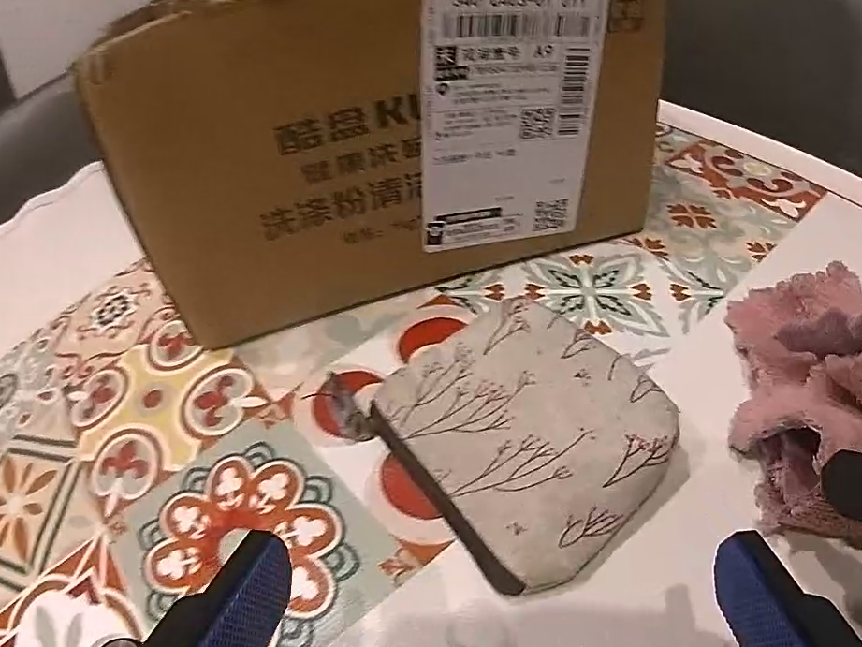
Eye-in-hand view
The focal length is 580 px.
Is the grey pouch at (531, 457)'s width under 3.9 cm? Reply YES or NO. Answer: NO
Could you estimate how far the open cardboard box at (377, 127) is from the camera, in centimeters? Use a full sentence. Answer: The open cardboard box at (377, 127) sits 19.9 cm from the camera.
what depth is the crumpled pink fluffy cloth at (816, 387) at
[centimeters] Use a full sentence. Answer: Along the camera's viewing axis, the crumpled pink fluffy cloth at (816, 387) is 17.0 cm out.
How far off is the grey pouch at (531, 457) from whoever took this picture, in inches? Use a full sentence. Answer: The grey pouch at (531, 457) lies at roughly 7.3 in from the camera.
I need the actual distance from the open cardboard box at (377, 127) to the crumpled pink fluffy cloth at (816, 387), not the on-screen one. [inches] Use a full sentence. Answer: distance from the open cardboard box at (377, 127) to the crumpled pink fluffy cloth at (816, 387) is roughly 7.1 in
